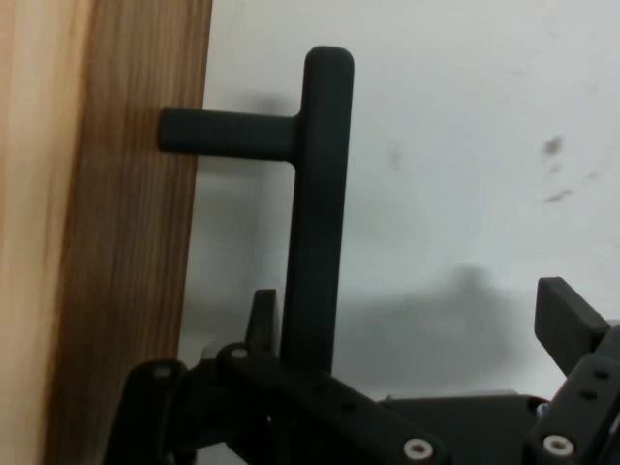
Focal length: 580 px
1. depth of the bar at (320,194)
about 15.7cm
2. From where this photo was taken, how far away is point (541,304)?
about 17.9cm
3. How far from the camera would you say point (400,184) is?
about 22.5cm
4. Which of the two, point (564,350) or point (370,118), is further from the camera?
point (370,118)
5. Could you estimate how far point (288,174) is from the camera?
about 22.7cm
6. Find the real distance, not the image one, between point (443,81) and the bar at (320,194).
about 9.9cm
